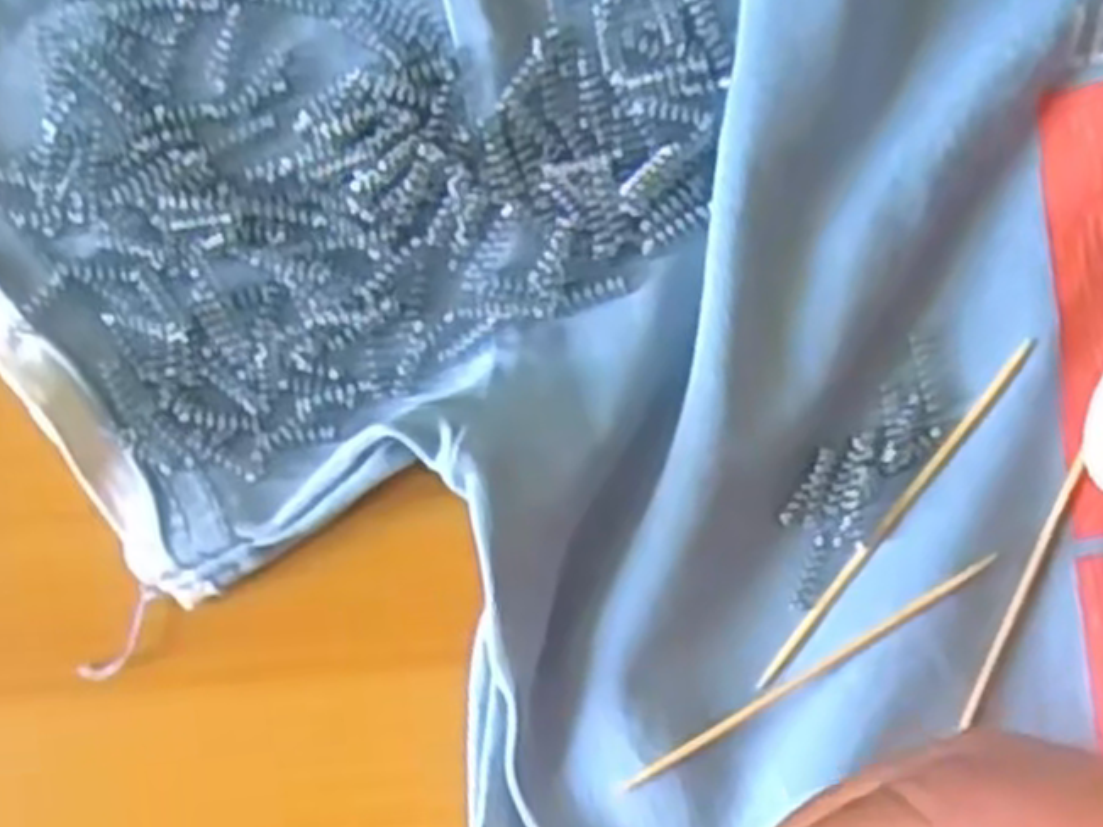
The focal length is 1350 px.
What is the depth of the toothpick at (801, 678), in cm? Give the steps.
Opposite edges: (624, 790), (995, 559)
Actual span ≈ 6.2 cm
Apparent span = √((995 - 624)² + (790 - 559)²) = 437 px
Depth = focal length × actual span / apparent span = 1350 × 6.2 / 437 = 19.2 cm
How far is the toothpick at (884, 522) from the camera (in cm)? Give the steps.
Opposite edges: (1032, 340), (756, 689)
Actual span ≈ 6.3 cm
Apparent span = √((1032 - 756)² + (689 - 340)²) = 445 px
Depth = focal length × actual span / apparent span = 1350 × 6.3 / 445 = 19.1 cm
